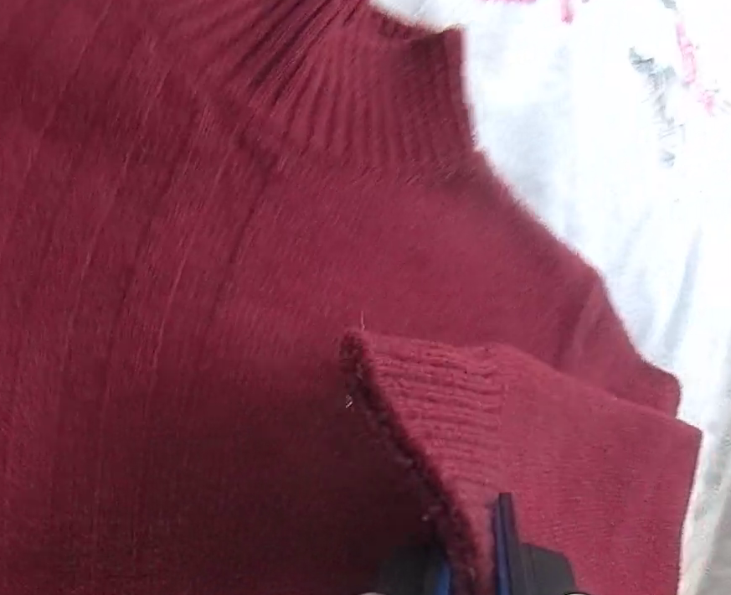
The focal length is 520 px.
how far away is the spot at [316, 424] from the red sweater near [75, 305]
7.8 cm

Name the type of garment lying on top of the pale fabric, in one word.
Sweater

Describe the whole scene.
A dark red knitted sweater with a ribbed high collar lies on a white fabric with pink and grey markings. One sleeve is folded over the body of the sweater. The dark tips of a gripper are at the bottom edge, by the sleeve's cuff.

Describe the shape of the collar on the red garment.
A short, upright band

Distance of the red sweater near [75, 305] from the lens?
11.2 cm

